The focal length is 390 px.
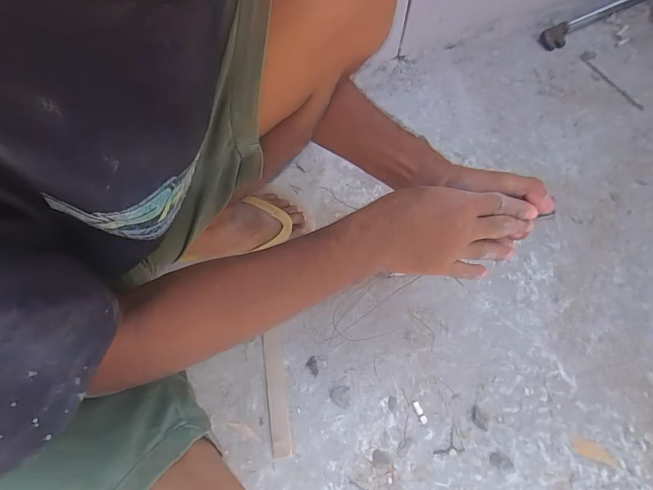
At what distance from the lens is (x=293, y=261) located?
1.011ft

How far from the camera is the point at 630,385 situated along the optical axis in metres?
0.601

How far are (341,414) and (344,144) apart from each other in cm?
38.2

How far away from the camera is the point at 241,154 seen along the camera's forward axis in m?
0.301

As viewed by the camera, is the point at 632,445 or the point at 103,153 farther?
the point at 632,445

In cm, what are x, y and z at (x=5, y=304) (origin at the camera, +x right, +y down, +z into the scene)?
(-13.5, 2.5, 15.5)

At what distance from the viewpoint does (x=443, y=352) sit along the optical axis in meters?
0.606

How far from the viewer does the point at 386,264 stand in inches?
12.73

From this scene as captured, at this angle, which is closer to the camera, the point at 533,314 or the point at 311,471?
the point at 311,471

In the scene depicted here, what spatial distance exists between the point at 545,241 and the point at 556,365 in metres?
0.210

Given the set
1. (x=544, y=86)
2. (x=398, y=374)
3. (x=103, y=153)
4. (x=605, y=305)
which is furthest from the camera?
(x=544, y=86)

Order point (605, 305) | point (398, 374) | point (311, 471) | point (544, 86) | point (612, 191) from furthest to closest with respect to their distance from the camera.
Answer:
point (544, 86) > point (612, 191) > point (605, 305) > point (398, 374) > point (311, 471)

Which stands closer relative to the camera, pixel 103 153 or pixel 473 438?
pixel 103 153

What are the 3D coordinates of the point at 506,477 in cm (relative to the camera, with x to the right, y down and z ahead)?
(25.0, 32.5, 54.2)

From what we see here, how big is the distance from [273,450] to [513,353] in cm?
39.4

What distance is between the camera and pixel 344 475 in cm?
53.2

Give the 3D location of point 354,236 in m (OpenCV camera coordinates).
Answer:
(0.022, -0.006, 0.309)

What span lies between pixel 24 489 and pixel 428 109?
826 millimetres

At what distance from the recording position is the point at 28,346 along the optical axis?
0.177 meters

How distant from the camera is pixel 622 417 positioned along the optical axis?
58.0 cm

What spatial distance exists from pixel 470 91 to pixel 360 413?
68.2 centimetres

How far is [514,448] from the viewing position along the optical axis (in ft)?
1.824

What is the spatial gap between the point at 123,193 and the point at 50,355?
0.090m
